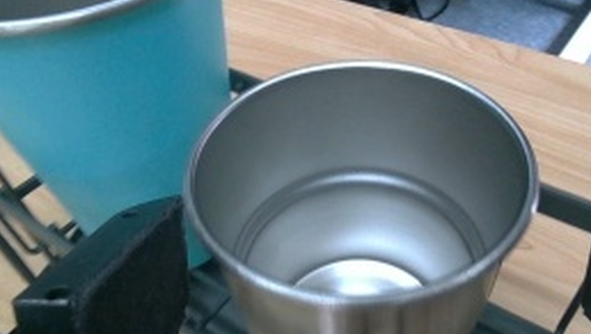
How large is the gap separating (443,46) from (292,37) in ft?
0.402

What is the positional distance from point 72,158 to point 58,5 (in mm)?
68

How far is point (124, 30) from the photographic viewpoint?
0.391 ft

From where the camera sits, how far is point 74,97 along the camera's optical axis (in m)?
0.126

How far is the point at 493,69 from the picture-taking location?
36.2 centimetres

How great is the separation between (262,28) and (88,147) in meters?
0.318

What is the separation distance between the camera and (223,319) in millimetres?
202

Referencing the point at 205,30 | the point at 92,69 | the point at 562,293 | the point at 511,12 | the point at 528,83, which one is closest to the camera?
the point at 92,69

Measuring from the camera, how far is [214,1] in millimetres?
145

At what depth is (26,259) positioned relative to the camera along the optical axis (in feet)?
0.892

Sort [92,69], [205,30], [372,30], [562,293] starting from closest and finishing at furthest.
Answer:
[92,69] < [205,30] < [562,293] < [372,30]

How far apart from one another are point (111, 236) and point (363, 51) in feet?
1.137

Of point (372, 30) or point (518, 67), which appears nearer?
point (518, 67)

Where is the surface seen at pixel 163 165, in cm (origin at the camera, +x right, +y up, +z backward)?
(-3.9, 0.0, -15.5)

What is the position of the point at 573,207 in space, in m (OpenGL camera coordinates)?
(0.077, -0.011, -0.131)

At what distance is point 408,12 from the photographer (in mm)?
1754

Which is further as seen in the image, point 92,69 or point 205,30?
point 205,30

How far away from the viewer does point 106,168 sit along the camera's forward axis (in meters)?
0.146

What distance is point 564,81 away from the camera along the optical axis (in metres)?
0.344

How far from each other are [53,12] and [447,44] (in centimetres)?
29.8

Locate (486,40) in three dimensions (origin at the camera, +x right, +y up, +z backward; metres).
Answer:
(0.153, 0.101, -0.392)

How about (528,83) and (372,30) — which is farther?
(372,30)
